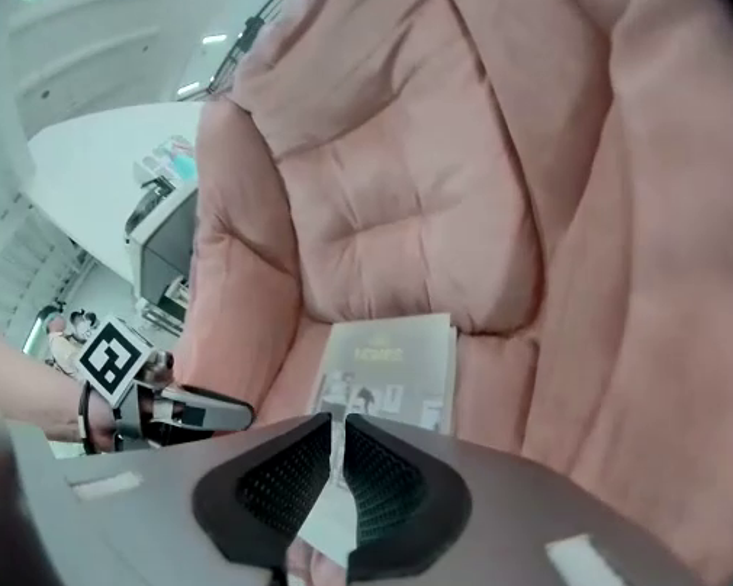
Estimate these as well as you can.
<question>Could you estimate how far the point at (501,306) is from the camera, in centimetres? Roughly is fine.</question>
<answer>20 centimetres.</answer>
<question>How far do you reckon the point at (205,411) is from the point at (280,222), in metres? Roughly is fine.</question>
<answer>0.31 metres.</answer>
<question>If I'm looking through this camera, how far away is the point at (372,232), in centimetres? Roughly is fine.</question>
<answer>30 centimetres.</answer>
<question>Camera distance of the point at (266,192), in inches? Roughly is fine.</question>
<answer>13 inches.</answer>
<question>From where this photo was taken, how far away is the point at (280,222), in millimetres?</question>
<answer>354 millimetres.</answer>
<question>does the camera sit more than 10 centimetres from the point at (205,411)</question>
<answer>Yes.</answer>
